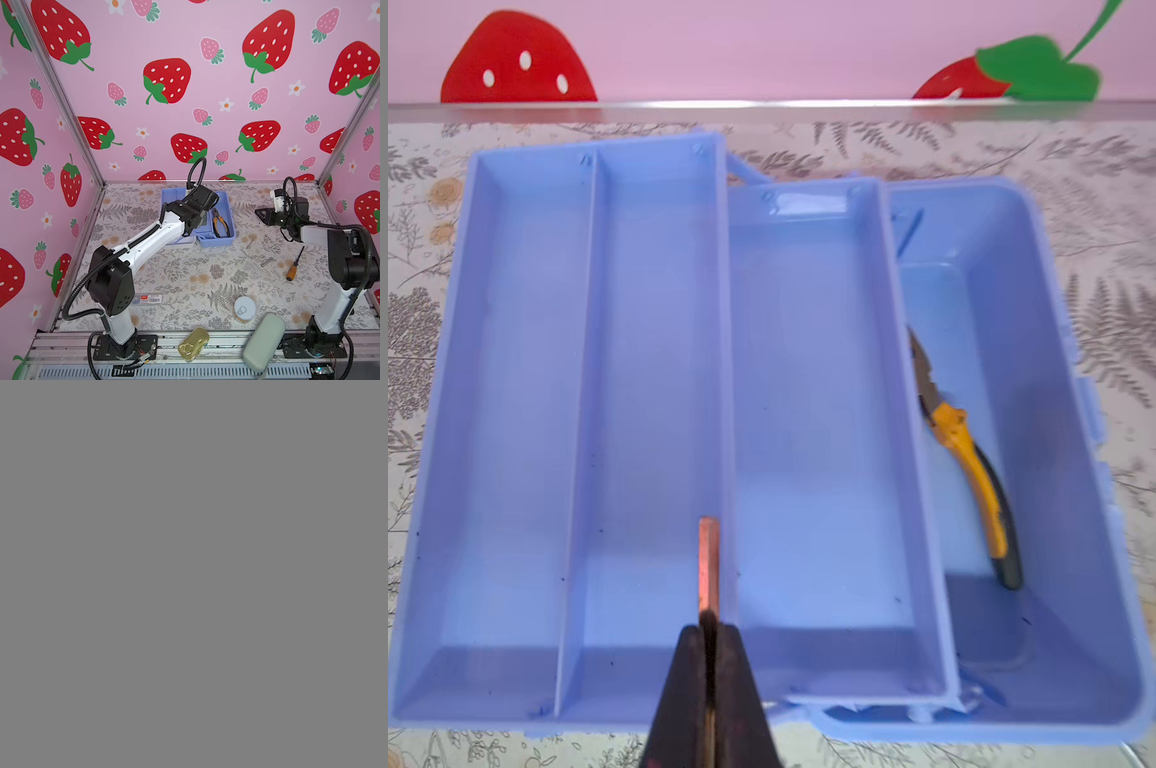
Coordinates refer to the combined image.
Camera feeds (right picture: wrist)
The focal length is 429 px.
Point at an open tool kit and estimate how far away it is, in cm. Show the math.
Pixel: (819, 433)
Opposite edges: (426, 431), (1099, 442)
Span in the image = √((1099 - 426)² + (442 - 431)²) = 673 px
Real span ≈ 30.7 cm
Depth = focal length × real span / span in the image = 429 × 30.7 / 673 = 19.6 cm
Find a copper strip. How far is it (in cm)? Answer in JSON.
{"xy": [710, 564], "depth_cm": 10.6}
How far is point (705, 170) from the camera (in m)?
0.21
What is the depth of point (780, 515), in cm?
20.7
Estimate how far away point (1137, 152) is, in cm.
33.4
